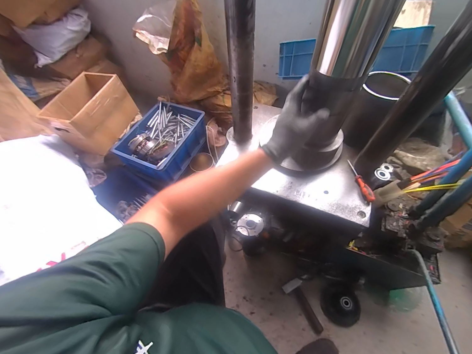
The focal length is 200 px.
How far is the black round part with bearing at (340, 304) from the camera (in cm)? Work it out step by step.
Edges: (341, 282), (341, 326)
Actual size parallel to the image plane ≈ 17.3 cm
Apparent size = 326 - 282 = 44 px
Distance from the camera = focal length * actual size / apparent size = 200 * 17.3 / 44 = 78.6 cm
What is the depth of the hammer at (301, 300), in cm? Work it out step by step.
Edges: (300, 276), (317, 335)
Actual size parallel to the image plane ≈ 24.0 cm
Apparent size = sqrt((317 - 300)^2 + (335 - 276)^2) = 61 px
Distance from the camera = focal length * actual size / apparent size = 200 * 24.0 / 61 = 78.7 cm
